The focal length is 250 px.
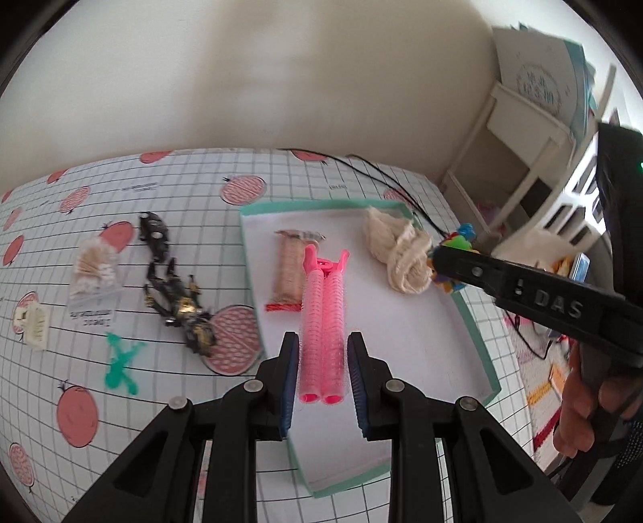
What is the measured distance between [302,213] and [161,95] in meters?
0.39

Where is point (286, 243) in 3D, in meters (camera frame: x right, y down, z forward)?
(-0.035, -0.034, 0.253)

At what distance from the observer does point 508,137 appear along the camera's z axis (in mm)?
329

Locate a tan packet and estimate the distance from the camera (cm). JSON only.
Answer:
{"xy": [289, 270], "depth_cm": 23.7}

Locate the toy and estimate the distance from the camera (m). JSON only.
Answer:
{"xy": [462, 235], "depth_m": 0.147}

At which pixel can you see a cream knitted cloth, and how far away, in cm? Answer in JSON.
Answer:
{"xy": [398, 250], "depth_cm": 26.3}

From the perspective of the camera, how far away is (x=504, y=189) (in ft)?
1.81

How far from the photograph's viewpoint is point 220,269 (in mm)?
251

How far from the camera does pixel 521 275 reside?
0.07 m

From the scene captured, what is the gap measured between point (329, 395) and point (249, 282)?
0.543 ft

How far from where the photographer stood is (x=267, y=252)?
0.886 ft

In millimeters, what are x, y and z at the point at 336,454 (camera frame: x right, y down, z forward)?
(14, 153, 174)

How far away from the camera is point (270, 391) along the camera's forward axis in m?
0.08

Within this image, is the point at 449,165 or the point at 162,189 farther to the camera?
the point at 449,165

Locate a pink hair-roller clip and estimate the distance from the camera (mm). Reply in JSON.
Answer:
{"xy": [324, 322], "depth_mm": 133}

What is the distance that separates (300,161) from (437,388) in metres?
0.40

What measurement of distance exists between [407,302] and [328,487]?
8.42 inches

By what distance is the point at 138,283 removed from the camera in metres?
0.22

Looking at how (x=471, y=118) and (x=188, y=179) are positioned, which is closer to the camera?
(x=188, y=179)

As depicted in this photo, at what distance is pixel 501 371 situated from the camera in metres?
0.25

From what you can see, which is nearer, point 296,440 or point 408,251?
point 296,440
